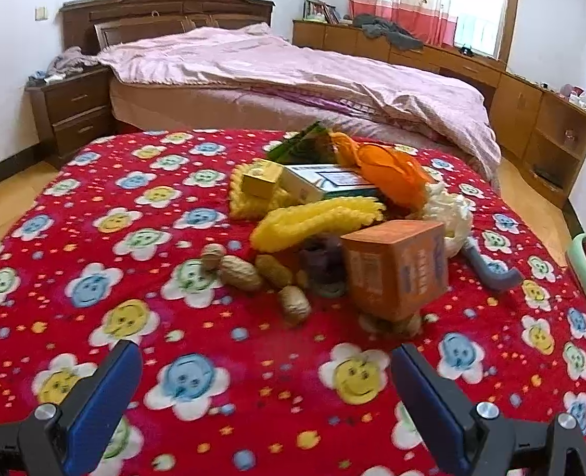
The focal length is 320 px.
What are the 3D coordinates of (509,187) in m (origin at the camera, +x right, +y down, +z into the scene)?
(1.597, -0.391, 1.947)

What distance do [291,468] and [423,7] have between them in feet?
12.419

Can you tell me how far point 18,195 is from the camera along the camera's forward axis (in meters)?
1.223

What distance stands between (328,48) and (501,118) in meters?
1.961

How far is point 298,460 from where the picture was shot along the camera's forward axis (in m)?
0.118

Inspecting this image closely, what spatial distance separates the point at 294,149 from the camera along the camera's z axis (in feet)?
0.988

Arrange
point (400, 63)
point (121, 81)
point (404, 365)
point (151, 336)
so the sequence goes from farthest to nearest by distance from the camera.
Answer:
1. point (400, 63)
2. point (121, 81)
3. point (151, 336)
4. point (404, 365)

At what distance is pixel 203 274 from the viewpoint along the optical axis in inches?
8.01

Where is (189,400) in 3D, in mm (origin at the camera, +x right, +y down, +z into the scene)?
(-49, 79, 135)

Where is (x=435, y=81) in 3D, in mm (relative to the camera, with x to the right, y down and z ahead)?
(886, -957, 1655)

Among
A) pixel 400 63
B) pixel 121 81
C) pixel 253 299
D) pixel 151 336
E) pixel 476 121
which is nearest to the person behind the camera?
pixel 151 336

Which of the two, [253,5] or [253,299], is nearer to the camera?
[253,299]

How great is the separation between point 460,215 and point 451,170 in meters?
0.230

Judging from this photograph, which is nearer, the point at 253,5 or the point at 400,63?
the point at 253,5

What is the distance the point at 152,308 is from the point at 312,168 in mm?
166

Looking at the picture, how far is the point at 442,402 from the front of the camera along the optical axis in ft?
0.240

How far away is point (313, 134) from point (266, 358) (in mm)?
216

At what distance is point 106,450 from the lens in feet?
0.345

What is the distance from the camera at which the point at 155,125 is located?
4.583 feet

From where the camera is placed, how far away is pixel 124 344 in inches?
3.74

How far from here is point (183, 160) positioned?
34.1 centimetres

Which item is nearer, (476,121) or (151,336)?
(151,336)

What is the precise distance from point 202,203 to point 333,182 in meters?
0.116
